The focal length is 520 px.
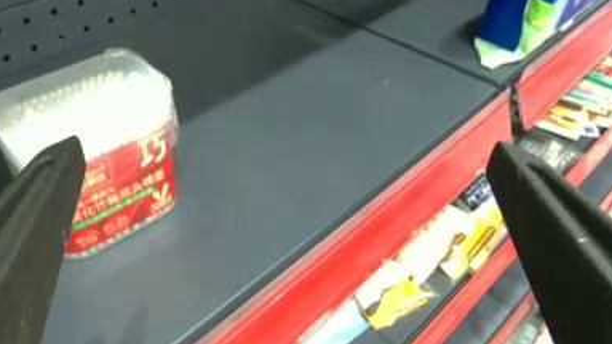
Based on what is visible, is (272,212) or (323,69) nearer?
(272,212)

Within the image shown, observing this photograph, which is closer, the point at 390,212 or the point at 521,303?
the point at 390,212

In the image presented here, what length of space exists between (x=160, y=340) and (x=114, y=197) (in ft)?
0.267

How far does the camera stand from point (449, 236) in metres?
0.805

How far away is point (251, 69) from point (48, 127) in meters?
0.229

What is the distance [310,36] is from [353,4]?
8.4cm

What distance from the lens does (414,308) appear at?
2.575 ft

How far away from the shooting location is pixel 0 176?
0.355 m

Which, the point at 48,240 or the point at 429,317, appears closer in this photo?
the point at 48,240

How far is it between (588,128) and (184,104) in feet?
3.105

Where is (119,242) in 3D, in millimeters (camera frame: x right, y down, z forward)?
(-114, 43, 307)

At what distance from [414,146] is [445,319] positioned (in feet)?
1.605

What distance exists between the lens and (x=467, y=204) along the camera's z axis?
2.690ft

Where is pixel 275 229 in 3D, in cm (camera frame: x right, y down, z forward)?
(-2.0, 3.6, 32.5)

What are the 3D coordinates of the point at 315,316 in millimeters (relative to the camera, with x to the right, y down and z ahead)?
(5, 87, 320)

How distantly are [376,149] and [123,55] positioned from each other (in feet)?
0.608

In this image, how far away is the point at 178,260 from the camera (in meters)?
0.304

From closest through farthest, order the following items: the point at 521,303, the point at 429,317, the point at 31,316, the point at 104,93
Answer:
the point at 31,316, the point at 104,93, the point at 429,317, the point at 521,303

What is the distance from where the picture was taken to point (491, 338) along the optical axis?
3.920 feet

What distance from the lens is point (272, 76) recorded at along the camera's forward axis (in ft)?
1.484

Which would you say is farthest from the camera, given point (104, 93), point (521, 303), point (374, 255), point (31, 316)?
point (521, 303)

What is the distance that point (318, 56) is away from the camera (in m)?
0.480

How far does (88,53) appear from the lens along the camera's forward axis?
0.471m
